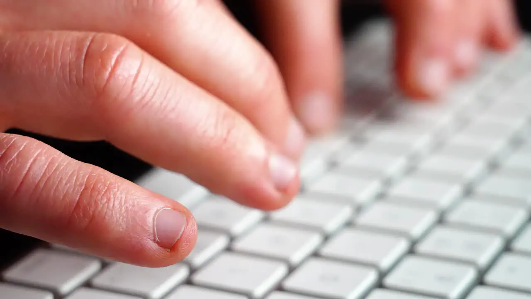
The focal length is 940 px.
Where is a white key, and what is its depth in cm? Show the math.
Position in the image: (141, 280)
Opposite edges: (91, 282), (187, 278)
Size in the image = sqrt((187 - 91)**2 + (282 - 278)**2) = 96 px
Physical size ~ 1.9 cm
Distance = focal length * physical size / size in the image = 940 * 1.9 / 96 = 18.6 cm
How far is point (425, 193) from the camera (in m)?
0.221
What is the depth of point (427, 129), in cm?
25.8
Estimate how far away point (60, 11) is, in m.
0.199
